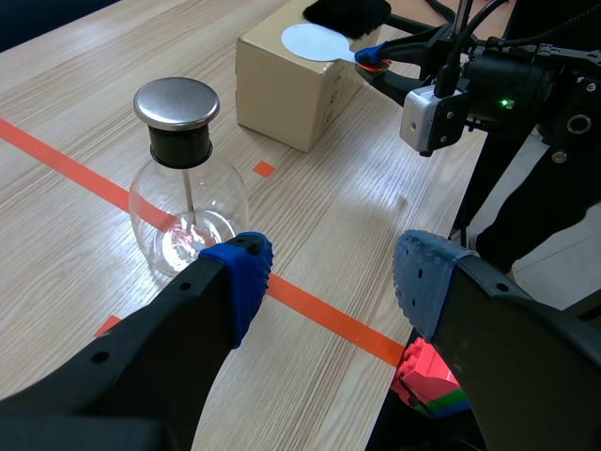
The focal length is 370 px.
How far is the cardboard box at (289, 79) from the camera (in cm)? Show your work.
Actual size: about 12.7 cm
Opposite edges: (254, 29), (325, 129)
Apparent size = sqrt((325 - 254)^2 + (129 - 29)^2) = 123 px
Depth = focal length * actual size / apparent size = 370 * 12.7 / 123 = 38.2 cm
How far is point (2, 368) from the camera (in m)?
0.258
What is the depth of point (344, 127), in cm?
45.6
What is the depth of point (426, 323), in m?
0.124
